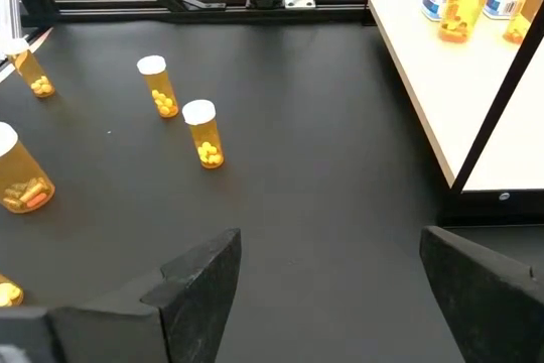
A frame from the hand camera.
sideways + vertical offset from gripper axis to the white cap at <199, 112>
Answer: 9.4 cm left / 1.4 cm up
sideways + vertical offset from gripper axis to the small bottle at <13, 46>
Answer: 33.0 cm left / 7.1 cm up
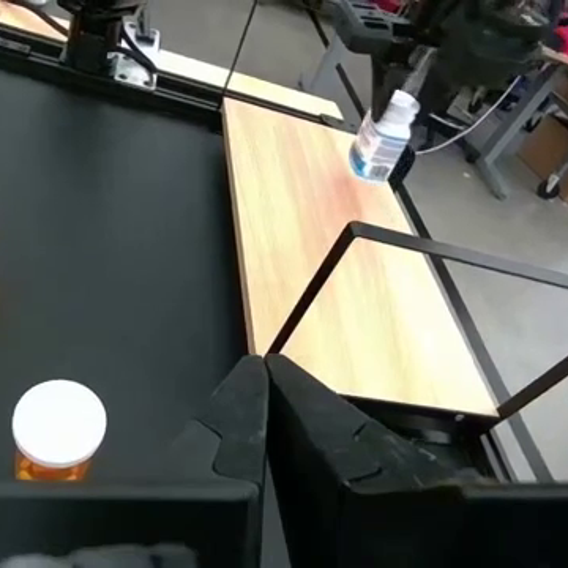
sideways + vertical offset from gripper axis to the white ribbed cap at <60, 420>
Answer: 8.5 cm left / 9.5 cm down
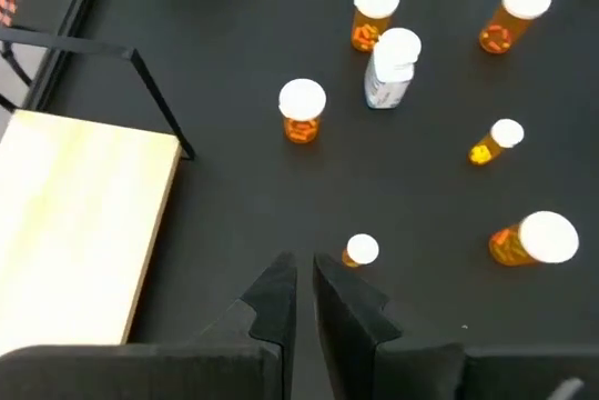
sideways + vertical offset from gripper axis to the white bottle
Answer: 11.1 cm right / 7.9 cm up
